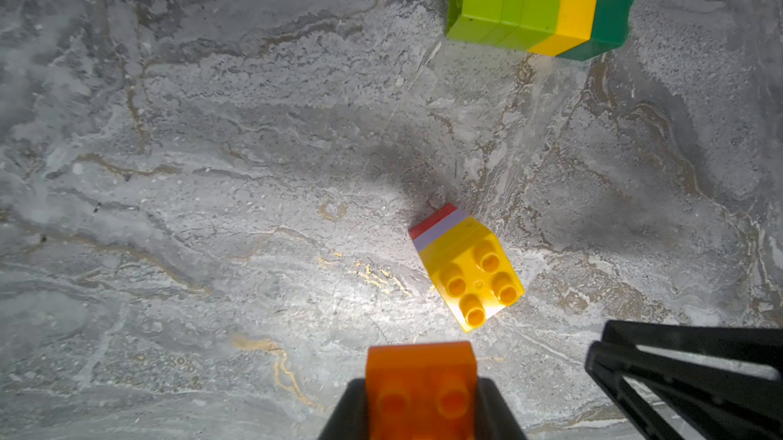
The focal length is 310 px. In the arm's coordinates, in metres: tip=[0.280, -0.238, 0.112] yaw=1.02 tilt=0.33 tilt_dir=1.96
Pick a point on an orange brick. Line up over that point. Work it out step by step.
Orange brick: pixel (422, 406)
Spot straight below the gripper: (424, 398)
Error right in the picture ≈ -0.003 m
Error up in the picture ≈ 0.004 m
Picture right, in the arm's axes = (cos(yaw), sin(yaw)) = (cos(1.02), sin(1.02)) = (0.523, 0.852)
Picture up, in the arm's axes = (-sin(yaw), cos(yaw)) = (-0.852, 0.523)
Move = error right × picture right + error up × picture up = -0.003 × (0.523, 0.852) + 0.004 × (-0.852, 0.523) = (-0.005, 0.000) m
New position = tip + move = (0.280, -0.238) + (-0.005, 0.000) = (0.275, -0.238) m
Distance to move = √((-0.005)² + 0.000²) = 0.005 m
Already lined up (within 0.02 m)? 0.005 < 0.02, so yes
